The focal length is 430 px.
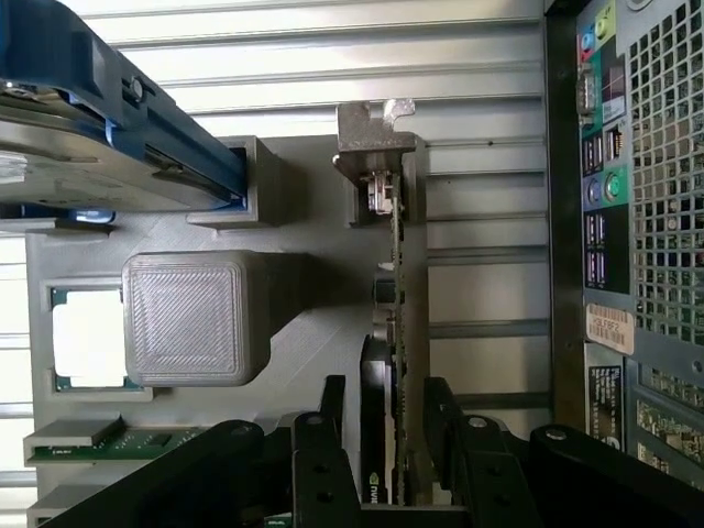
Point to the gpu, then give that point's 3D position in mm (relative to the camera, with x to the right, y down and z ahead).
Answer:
[400,275], at (17, 2, 150)

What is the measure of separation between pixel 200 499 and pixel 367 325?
0.490 feet

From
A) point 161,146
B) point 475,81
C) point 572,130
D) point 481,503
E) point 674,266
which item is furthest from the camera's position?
point 475,81

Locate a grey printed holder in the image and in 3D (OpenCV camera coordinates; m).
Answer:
[303, 231], at (-0.025, -0.020, 0.229)

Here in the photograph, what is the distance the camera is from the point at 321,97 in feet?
0.768

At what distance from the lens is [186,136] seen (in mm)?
134

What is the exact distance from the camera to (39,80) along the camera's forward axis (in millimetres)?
76

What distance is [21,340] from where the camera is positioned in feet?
0.800

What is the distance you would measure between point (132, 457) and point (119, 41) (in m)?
0.222

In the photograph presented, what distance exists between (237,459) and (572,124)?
0.208 m

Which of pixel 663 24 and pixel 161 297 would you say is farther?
pixel 663 24

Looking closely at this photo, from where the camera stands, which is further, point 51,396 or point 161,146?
point 51,396

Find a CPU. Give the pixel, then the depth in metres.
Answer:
(89, 336), 0.219 metres

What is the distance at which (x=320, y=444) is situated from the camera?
9.5 centimetres

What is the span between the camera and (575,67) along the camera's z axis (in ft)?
0.680

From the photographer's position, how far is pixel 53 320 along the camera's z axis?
0.221m

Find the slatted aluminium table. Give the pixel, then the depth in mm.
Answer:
[330, 45], 233 mm

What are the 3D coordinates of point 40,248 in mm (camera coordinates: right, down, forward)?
(-170, -11, 233)

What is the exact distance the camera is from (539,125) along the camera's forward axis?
22.8 centimetres

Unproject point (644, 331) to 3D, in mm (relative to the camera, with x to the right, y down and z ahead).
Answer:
(113, 24, 165)

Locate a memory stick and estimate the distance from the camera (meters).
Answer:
(110, 442), 0.220 meters

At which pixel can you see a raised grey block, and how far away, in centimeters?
[182, 319], 8.9 centimeters

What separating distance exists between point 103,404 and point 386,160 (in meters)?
0.210
